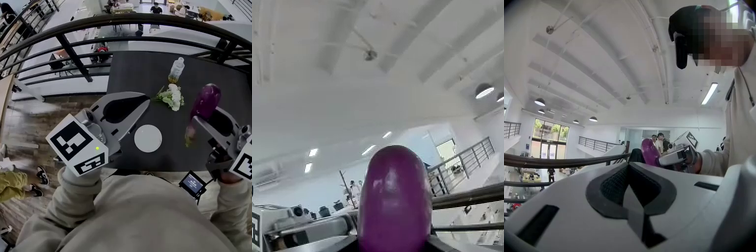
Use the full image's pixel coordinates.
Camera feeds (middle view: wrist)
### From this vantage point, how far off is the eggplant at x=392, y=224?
8 centimeters

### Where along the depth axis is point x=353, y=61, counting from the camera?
289 centimeters

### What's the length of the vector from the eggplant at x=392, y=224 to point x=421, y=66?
419 centimeters

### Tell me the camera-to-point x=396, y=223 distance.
8 centimeters

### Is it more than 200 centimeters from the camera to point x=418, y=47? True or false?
true

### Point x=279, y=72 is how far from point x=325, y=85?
79 centimeters

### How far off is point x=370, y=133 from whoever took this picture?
300 centimeters

